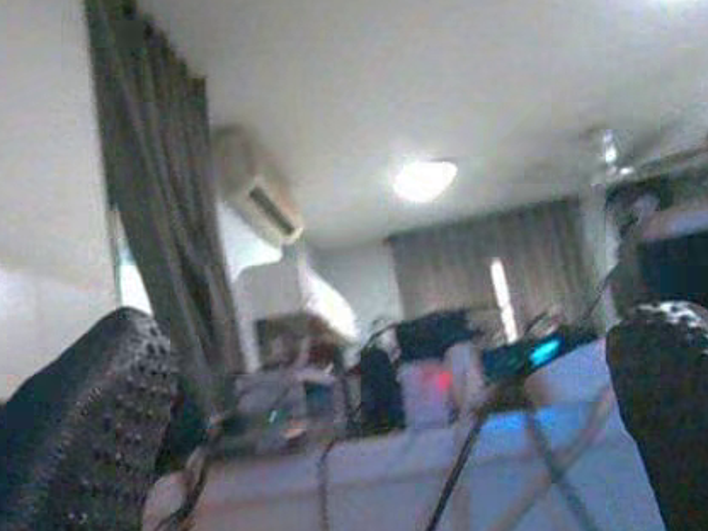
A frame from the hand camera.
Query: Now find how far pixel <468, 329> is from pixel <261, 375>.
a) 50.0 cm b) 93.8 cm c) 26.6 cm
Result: a
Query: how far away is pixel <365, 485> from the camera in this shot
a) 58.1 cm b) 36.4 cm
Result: a
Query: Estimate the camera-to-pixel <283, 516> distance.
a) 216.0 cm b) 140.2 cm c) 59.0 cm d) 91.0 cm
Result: c
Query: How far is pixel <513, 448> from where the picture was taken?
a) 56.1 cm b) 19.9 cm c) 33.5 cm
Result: a
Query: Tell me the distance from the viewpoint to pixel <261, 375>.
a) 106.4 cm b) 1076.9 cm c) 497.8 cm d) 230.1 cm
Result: a
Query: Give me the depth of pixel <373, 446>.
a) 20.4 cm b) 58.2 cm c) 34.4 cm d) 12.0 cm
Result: b
